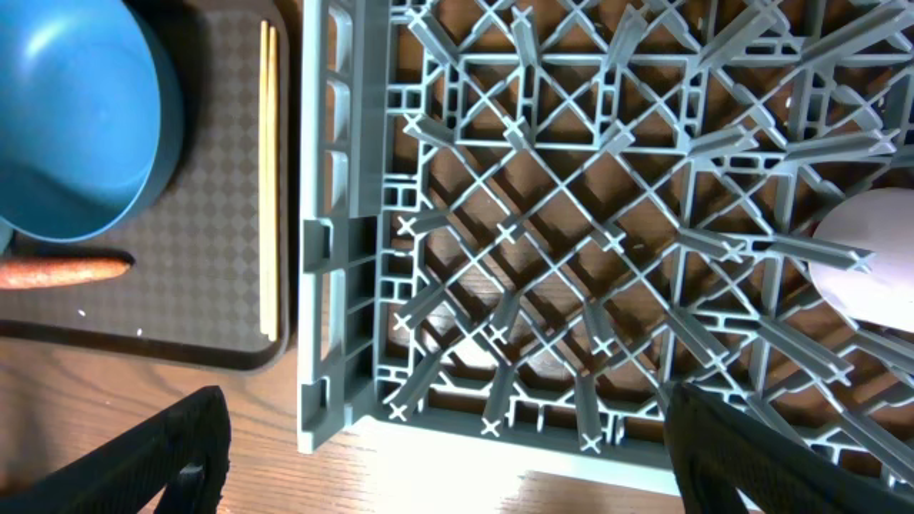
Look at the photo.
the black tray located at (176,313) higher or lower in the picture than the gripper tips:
Higher.
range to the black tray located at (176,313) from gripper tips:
39 cm.
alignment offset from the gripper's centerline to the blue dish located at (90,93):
30 cm left, 4 cm up.
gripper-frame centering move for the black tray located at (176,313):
24 cm left, 14 cm down.
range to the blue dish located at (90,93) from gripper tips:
45 cm.
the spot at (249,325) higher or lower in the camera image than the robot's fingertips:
Higher.
